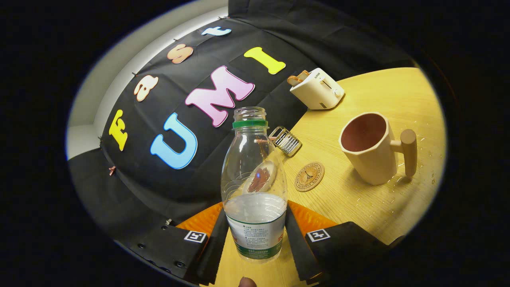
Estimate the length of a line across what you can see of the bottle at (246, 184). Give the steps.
True size ≈ 5.5 cm
Opposite edges: (221, 186), (286, 183)
Size in the image = √((286 − 221)² + (186 − 183)²) = 65 px
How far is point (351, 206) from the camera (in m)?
0.161
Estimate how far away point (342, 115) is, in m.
0.379
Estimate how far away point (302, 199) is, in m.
0.272
